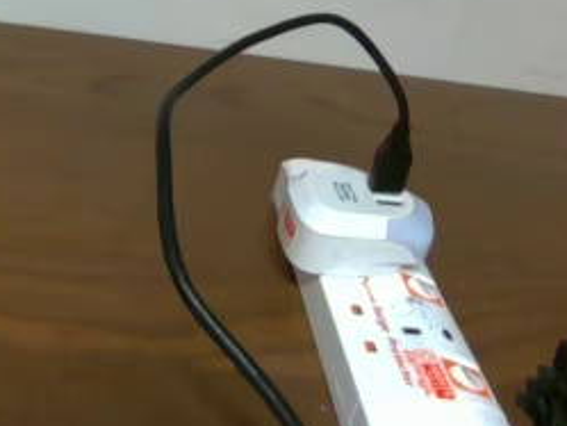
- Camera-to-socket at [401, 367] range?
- About 12.7 inches
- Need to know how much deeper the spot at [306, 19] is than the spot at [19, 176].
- About 8.3 inches
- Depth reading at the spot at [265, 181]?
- About 18.1 inches
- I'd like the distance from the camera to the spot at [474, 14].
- About 25.4 inches
